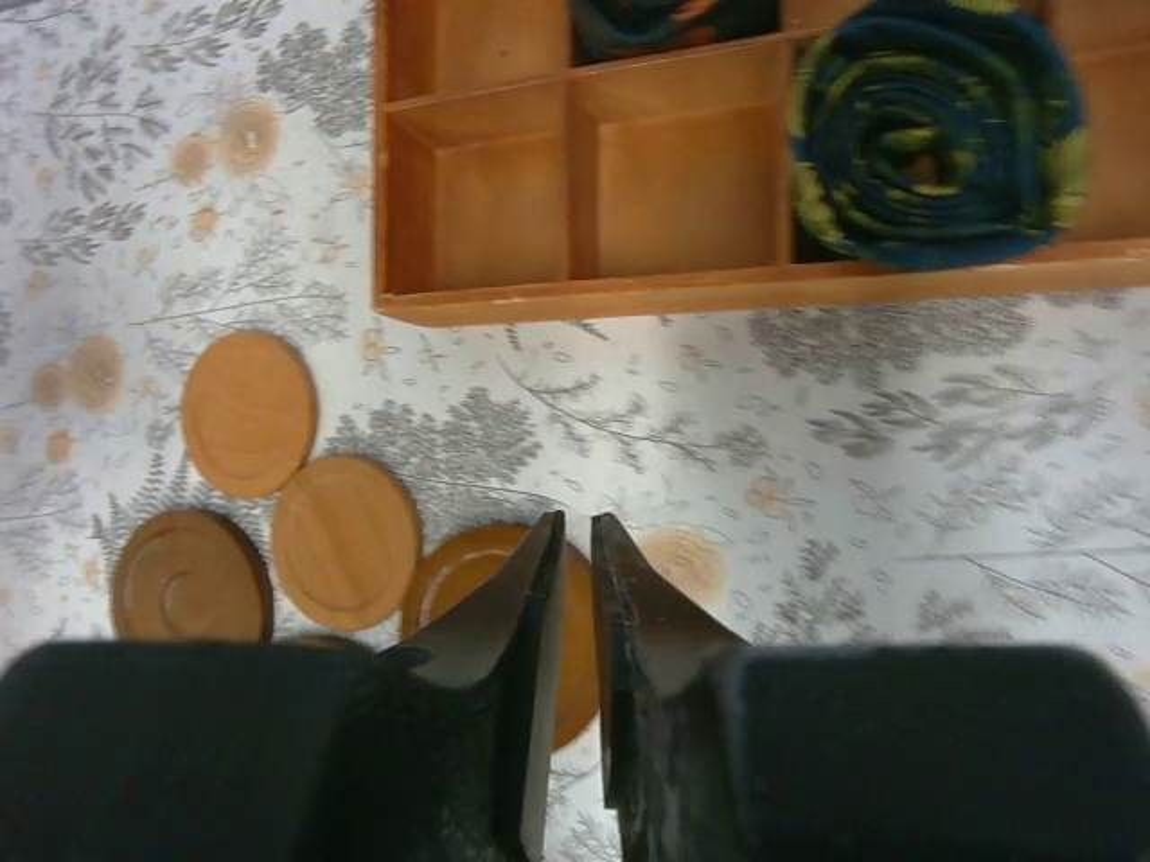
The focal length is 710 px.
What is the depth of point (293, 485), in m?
0.365
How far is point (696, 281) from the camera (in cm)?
25.7
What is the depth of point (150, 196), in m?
0.406
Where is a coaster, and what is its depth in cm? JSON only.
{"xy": [248, 412], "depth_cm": 37.7}
